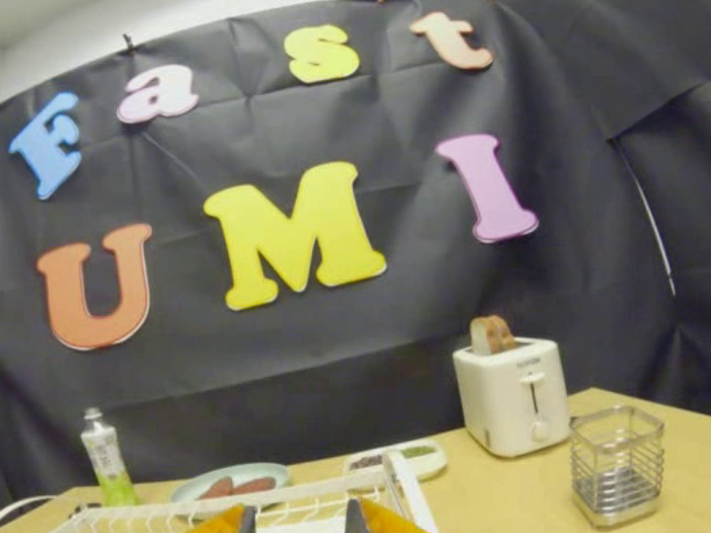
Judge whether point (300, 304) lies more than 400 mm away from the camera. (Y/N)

Y

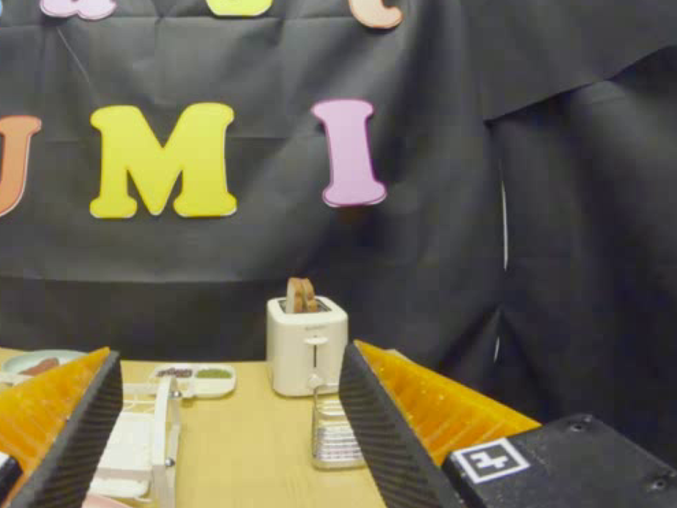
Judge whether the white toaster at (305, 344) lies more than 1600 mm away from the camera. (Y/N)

N

